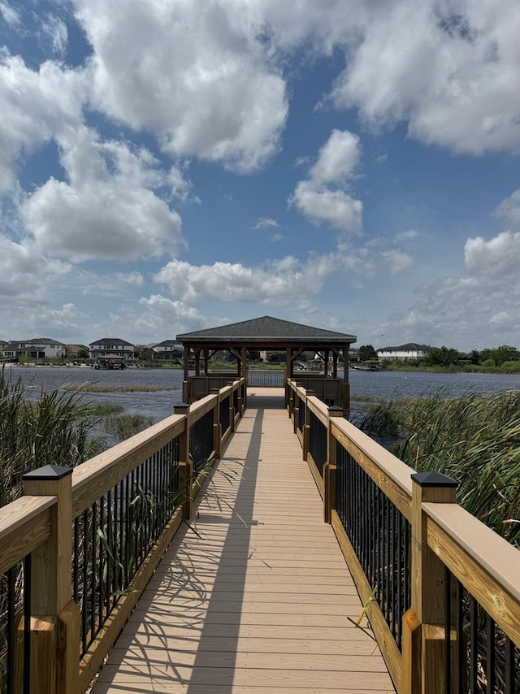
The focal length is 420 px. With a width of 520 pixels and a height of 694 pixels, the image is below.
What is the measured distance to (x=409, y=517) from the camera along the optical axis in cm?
181

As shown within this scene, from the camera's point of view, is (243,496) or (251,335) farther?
(251,335)

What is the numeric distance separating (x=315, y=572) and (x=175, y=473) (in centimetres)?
153

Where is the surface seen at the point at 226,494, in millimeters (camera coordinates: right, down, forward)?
(-394, 1724, 4910)

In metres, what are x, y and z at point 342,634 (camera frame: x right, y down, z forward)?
(0.48, 1.67, 2.44)

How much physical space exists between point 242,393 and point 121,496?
9878 mm

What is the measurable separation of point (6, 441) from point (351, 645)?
3.61m

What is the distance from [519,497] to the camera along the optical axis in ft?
8.75

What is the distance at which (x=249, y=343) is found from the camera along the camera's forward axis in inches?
600

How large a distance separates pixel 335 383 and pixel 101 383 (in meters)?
33.4

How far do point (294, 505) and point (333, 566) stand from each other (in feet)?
4.31

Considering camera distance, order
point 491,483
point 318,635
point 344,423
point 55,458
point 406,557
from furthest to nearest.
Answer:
point 55,458
point 344,423
point 491,483
point 318,635
point 406,557

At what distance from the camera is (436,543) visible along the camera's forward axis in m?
1.52

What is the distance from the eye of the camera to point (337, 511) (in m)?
3.92

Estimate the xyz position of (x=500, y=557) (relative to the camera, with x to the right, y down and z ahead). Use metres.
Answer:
(0.66, 0.58, 1.15)

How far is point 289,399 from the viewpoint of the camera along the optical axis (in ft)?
39.0

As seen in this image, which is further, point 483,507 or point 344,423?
point 344,423

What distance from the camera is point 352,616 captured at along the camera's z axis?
2.61 metres

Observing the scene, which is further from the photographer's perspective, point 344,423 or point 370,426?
point 370,426

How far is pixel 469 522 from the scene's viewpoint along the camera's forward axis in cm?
141

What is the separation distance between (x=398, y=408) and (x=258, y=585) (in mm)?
12907

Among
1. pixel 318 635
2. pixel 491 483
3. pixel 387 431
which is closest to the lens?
pixel 318 635

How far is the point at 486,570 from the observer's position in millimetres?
1151
